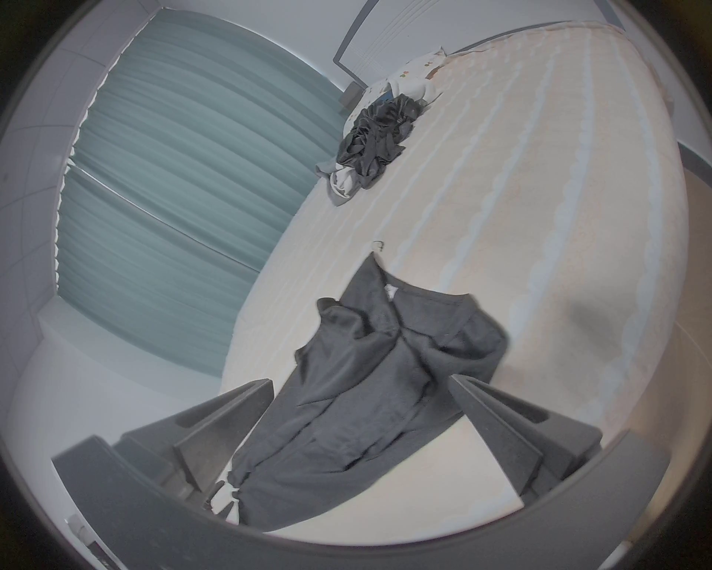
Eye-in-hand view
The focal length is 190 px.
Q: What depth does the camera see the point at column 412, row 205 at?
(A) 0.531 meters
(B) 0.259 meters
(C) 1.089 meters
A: B
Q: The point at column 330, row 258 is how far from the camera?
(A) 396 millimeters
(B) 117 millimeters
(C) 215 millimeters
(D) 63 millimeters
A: A
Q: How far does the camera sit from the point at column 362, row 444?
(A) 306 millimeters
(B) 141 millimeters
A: B
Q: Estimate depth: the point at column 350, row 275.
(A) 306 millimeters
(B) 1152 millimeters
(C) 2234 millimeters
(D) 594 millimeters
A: A
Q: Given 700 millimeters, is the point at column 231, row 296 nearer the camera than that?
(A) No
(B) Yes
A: A
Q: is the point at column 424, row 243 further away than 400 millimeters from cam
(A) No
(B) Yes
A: A
